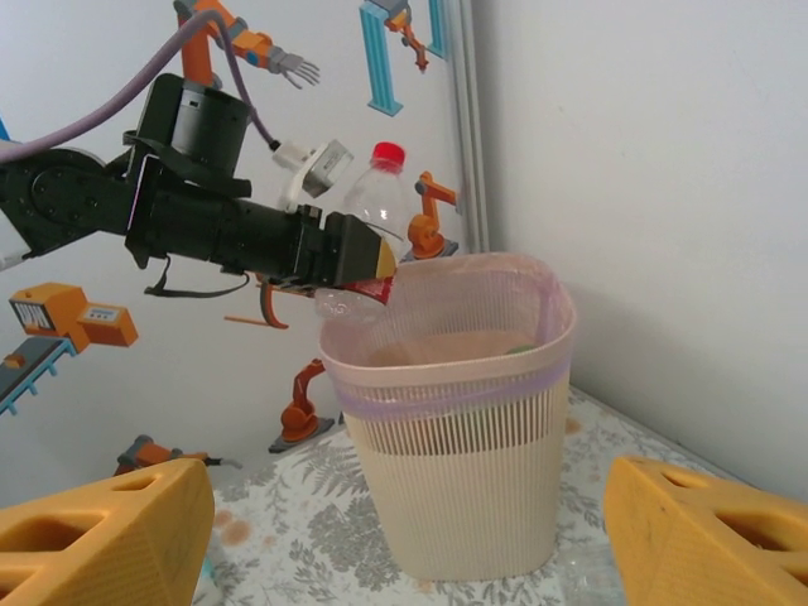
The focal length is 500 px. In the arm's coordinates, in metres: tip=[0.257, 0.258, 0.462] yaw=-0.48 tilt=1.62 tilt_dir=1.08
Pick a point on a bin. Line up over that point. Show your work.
Bin: pixel (455, 494)
Spot straight below the gripper: below the image
Gap right in the image ≈ 0.011 m
Gap up in the image ≈ 0.291 m
Image right, in the arm's axes = (cos(yaw), sin(yaw)) = (cos(-0.48), sin(-0.48)) = (0.887, -0.462)
Image up, in the arm's axes = (-sin(yaw), cos(yaw)) = (0.462, 0.887)
Move = gap right × image right + gap up × image up = 0.011 × (0.887, -0.462) + 0.291 × (0.462, 0.887) = (0.144, 0.253) m
Target = tip + move = (0.257, 0.258) + (0.144, 0.253) = (0.401, 0.511) m
Distance to move = √(0.144² + 0.253²) = 0.291 m
Lined up before the move (within 0.02 m)? 0.291 ≥ 0.02, so no
